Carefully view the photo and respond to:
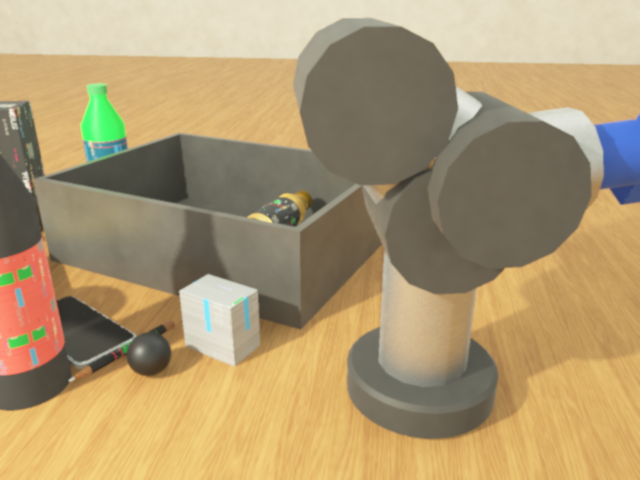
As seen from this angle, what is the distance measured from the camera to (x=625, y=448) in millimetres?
476

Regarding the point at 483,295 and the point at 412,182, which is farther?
the point at 483,295

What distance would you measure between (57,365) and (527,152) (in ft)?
1.47

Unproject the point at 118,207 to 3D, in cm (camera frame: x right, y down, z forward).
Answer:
(-24.8, -4.0, 70.0)

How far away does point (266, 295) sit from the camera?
0.65 metres

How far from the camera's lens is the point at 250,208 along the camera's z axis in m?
0.98

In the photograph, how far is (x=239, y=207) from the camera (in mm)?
988

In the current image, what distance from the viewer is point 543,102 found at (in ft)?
6.33

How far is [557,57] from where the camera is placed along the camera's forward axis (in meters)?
2.94

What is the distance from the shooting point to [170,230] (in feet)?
2.21

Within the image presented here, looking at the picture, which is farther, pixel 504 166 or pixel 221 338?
pixel 221 338

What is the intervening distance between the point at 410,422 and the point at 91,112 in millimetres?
719

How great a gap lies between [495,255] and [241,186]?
635 mm

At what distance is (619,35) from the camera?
286.4cm

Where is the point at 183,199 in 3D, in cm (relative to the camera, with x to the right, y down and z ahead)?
(-24.7, -7.3, 102.6)

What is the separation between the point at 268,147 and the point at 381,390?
1.731 feet

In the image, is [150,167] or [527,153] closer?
[527,153]

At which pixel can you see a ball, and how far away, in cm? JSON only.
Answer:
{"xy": [148, 354], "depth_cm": 54.1}

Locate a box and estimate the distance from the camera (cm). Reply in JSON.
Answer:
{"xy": [220, 319], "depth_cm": 56.3}
